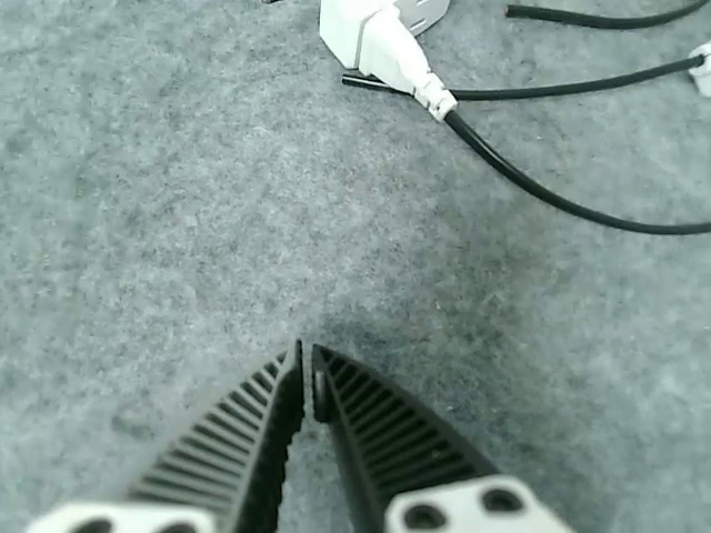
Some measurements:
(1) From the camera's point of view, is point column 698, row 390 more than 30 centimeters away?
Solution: no
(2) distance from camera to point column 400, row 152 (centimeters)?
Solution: 15.6 centimeters
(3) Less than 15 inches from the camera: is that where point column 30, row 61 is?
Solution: yes
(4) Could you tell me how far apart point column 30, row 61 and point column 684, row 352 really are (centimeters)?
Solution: 21.9 centimeters
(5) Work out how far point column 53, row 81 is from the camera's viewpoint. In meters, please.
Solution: 0.158 meters
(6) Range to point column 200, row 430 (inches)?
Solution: 3.7 inches
